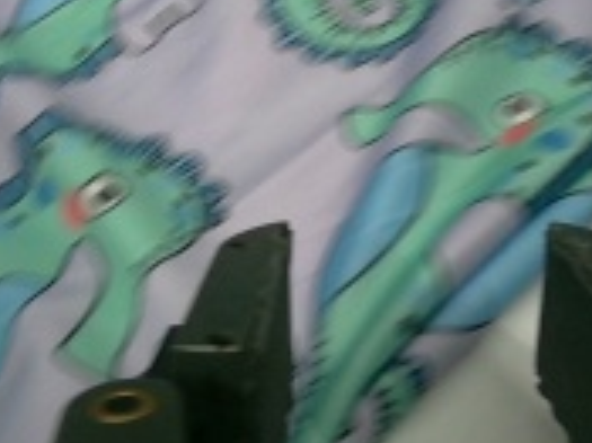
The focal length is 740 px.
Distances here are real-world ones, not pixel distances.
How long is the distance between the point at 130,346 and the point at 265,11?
0.284 ft

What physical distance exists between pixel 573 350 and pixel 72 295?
0.286 feet

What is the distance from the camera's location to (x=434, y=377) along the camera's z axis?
0.118 m

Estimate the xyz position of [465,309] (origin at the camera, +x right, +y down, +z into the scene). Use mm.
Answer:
(29, 15, 123)

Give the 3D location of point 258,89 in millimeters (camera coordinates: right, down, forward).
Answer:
(-7, -28, 160)

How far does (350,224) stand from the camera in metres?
0.132

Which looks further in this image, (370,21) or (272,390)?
(370,21)

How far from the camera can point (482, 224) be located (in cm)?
12.6

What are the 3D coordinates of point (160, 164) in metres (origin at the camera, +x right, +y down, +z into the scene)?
(-0.026, -0.011, 0.150)

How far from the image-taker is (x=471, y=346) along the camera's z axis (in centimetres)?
12.0

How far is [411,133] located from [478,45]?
2.7 centimetres

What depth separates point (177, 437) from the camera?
0.064 m

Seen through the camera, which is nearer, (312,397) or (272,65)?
(312,397)

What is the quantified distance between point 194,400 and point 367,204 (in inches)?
2.69

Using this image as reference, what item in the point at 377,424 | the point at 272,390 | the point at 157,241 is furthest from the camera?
the point at 157,241

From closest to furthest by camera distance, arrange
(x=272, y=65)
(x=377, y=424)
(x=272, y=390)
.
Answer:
1. (x=272, y=390)
2. (x=377, y=424)
3. (x=272, y=65)

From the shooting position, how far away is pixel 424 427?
11.3 cm

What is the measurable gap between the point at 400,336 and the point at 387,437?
1.6cm

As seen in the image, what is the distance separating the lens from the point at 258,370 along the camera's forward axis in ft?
0.241

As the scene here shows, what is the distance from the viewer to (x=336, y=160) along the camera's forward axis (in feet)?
0.474

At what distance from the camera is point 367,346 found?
119 mm

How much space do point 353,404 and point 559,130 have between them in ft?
0.211
